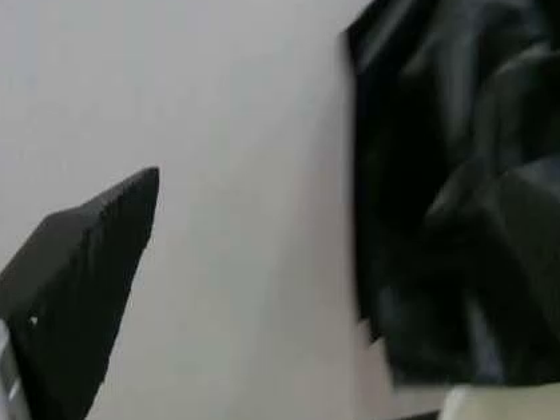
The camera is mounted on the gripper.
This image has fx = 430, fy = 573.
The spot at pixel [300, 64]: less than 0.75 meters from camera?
Yes
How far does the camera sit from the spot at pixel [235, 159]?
The spot at pixel [235, 159] sits about 0.407 meters away.
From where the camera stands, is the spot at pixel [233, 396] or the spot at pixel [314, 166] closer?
I'd say the spot at pixel [314, 166].
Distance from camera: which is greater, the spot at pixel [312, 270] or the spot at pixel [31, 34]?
Farther: the spot at pixel [312, 270]
